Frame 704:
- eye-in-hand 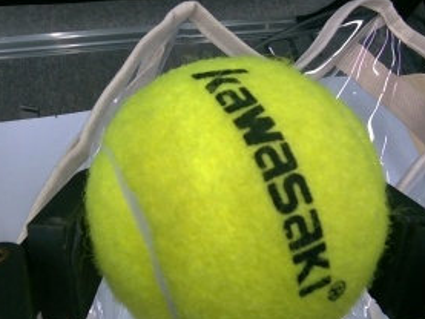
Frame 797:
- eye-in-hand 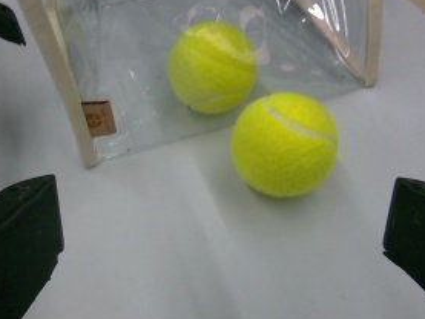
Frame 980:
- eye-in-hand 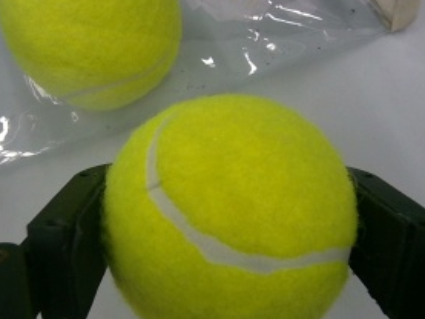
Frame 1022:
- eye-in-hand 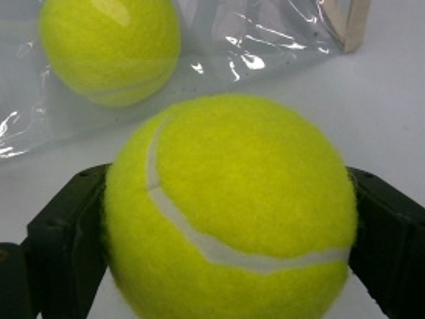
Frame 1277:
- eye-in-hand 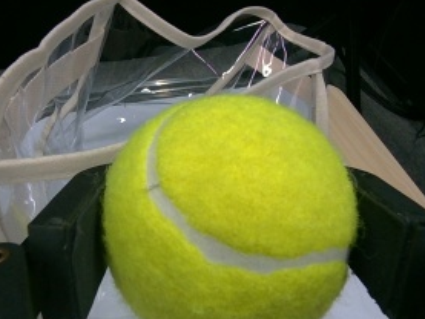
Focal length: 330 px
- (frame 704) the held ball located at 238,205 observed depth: 5cm
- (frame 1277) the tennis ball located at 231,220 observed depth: 7cm
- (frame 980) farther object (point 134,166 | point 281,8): Point 281,8
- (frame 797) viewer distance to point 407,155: 26cm
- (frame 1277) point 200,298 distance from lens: 7cm
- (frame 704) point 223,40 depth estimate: 18cm
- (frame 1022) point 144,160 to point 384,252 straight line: 6cm
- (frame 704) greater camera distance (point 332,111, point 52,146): Point 52,146
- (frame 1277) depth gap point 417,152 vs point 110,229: 132cm
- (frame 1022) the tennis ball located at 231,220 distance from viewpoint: 7cm
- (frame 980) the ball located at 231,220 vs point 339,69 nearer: The ball located at 231,220
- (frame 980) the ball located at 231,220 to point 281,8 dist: 14cm
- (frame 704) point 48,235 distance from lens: 7cm
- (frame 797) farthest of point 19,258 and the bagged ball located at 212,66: The bagged ball located at 212,66
